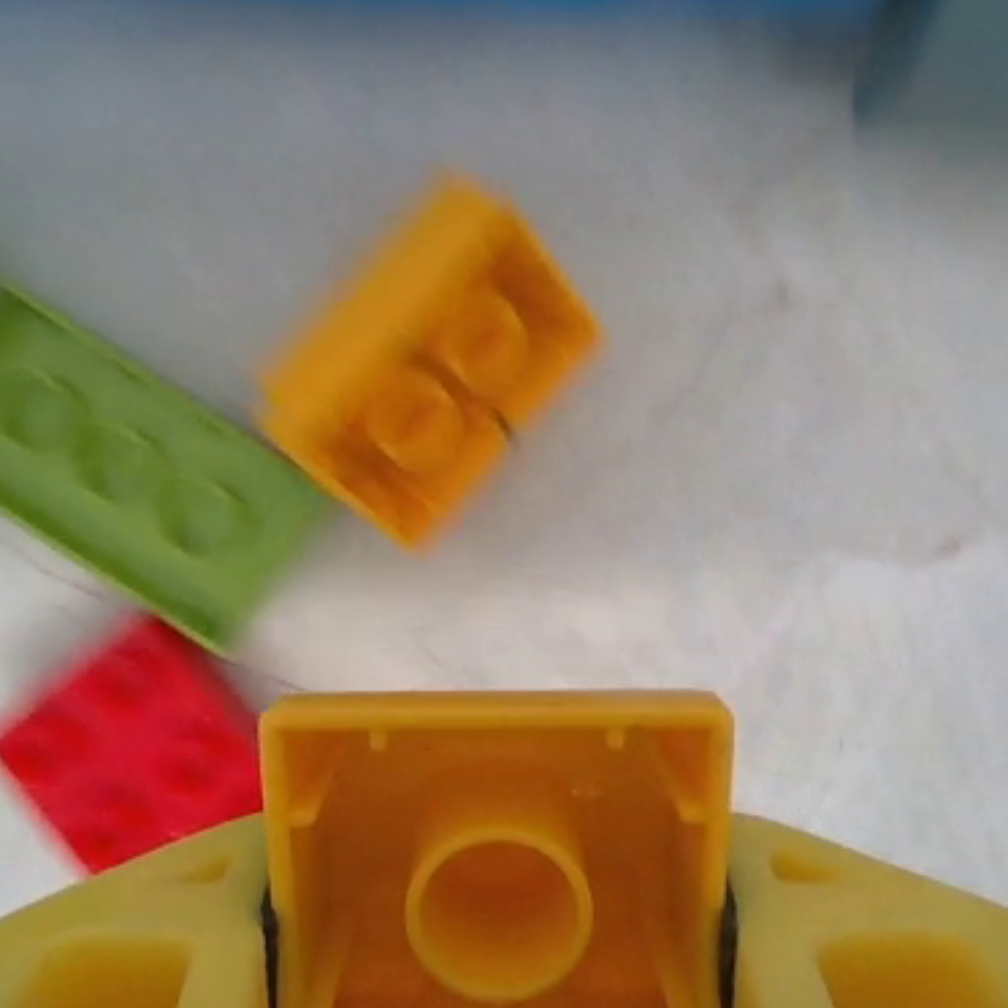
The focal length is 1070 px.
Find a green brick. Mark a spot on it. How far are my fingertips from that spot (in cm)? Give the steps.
Where the fingertips would meet: pixel (500, 880), depth ~ 9.3 cm
Green brick: pixel (155, 489), depth ~ 17.0 cm
Forward = object depth - fingertip depth = 17.0 - 9.3 = 7.7 cm
Right of the fingertips ~ -5.4 cm
Down from the fingertips ~ -3.3 cm
Distance = sqrt(forward**2 + right**2 + down**2) = sqrt(7.7**2 + (-5.4)**2 + (-3.3)**2) = 10.0 cm
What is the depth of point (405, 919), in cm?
7.7
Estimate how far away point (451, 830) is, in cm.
7.1
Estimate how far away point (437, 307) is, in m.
0.156
